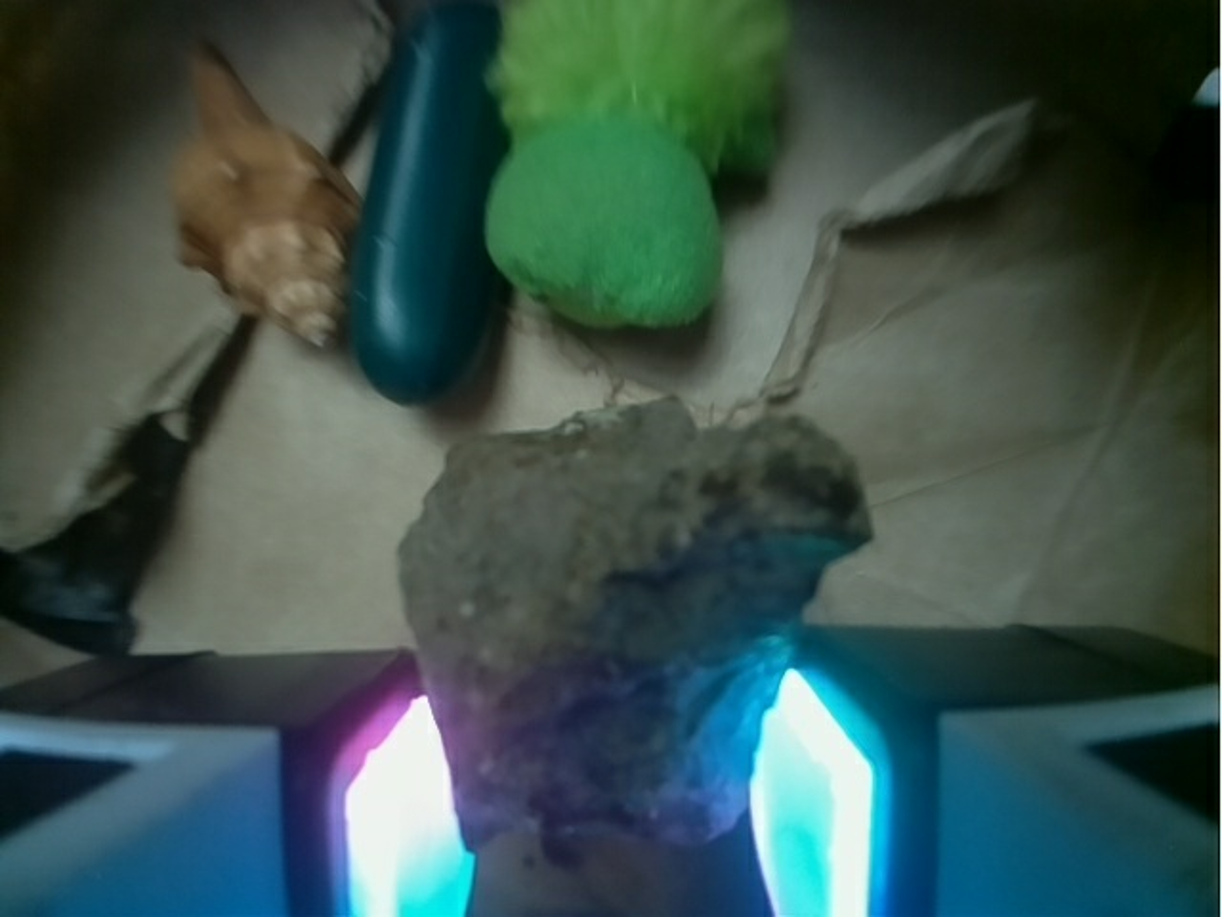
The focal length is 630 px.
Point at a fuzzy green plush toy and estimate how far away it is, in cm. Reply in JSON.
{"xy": [611, 170], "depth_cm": 8.5}
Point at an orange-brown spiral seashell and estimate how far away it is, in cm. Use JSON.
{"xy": [260, 199], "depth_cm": 10.1}
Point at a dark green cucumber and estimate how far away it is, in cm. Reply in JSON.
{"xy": [422, 199], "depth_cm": 10.2}
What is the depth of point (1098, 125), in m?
0.09
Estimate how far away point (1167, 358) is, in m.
0.09
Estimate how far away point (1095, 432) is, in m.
0.10
